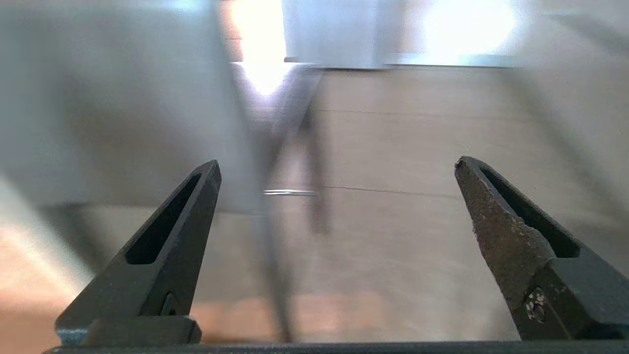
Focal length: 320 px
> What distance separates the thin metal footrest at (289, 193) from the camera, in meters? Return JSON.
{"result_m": 1.172}
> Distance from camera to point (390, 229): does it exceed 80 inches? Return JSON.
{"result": false}
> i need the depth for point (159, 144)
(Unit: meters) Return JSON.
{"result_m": 0.328}
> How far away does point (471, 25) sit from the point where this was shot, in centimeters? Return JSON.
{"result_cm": 180.4}
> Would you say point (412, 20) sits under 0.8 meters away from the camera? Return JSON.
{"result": false}
